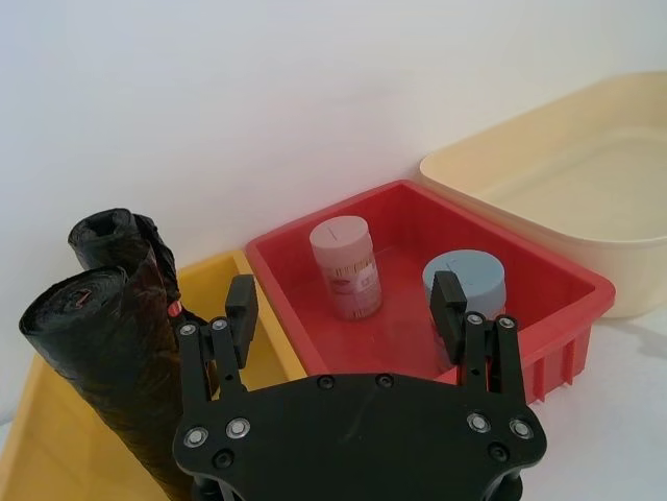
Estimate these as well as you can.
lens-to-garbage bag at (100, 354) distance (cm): 17.4
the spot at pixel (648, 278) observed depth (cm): 27.7
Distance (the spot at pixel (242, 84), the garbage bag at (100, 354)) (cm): 25.6
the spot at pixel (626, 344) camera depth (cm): 29.6
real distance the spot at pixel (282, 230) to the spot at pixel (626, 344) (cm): 29.8
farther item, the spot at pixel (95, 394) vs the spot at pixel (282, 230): spot at pixel (282, 230)
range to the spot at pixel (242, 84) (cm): 34.8
